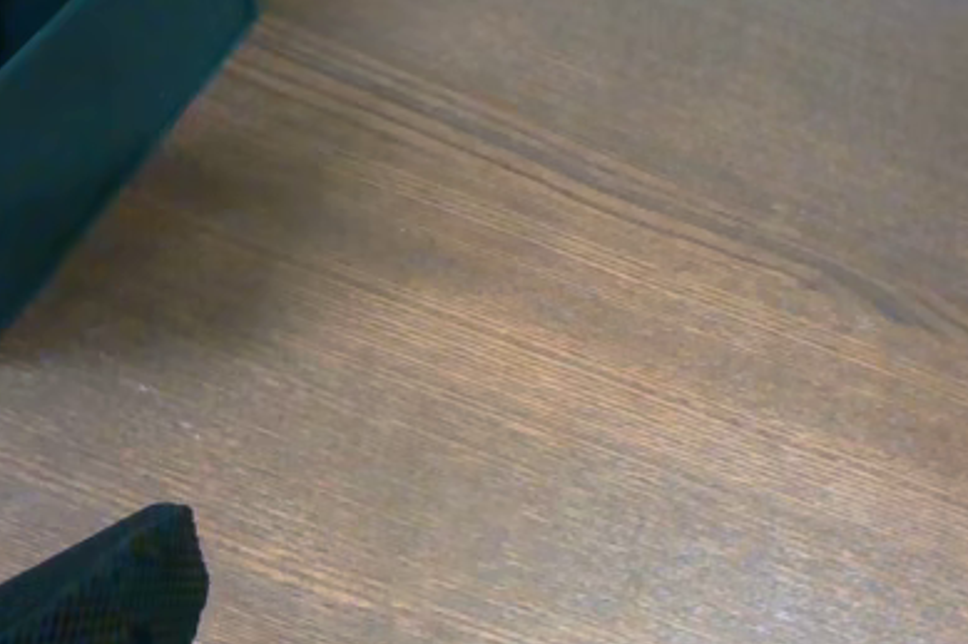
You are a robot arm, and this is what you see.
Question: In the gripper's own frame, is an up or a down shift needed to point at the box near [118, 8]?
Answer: up

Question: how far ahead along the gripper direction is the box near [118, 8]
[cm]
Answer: 20.4

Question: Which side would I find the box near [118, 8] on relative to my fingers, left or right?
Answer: left

